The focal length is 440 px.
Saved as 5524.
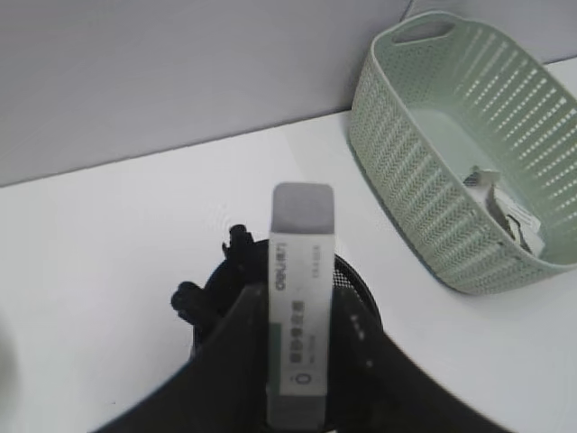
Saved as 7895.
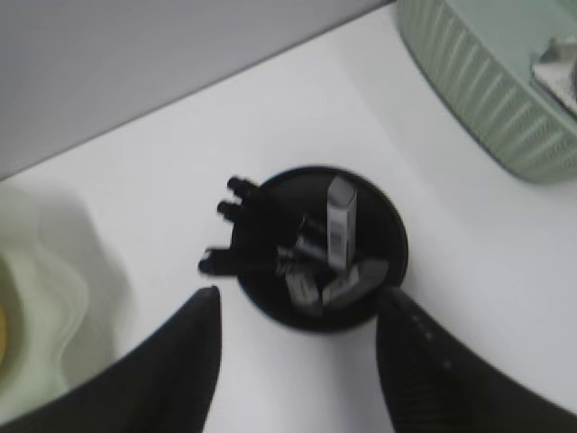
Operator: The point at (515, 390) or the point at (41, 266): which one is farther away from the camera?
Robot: The point at (41, 266).
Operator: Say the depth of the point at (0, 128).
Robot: 277 millimeters.
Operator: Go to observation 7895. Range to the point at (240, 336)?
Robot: 267 millimeters.
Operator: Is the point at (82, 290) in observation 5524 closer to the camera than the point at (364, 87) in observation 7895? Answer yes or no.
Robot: Yes.
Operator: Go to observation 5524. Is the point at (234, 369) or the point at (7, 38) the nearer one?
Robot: The point at (234, 369).
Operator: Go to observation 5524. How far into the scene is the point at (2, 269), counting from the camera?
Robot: 233 millimeters.
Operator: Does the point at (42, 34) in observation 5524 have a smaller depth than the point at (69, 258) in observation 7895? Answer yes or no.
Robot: Yes.
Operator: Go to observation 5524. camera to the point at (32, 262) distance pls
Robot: 239 millimeters.
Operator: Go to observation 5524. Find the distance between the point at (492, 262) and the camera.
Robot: 248 millimeters.
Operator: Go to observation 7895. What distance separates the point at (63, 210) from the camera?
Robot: 300 millimeters.
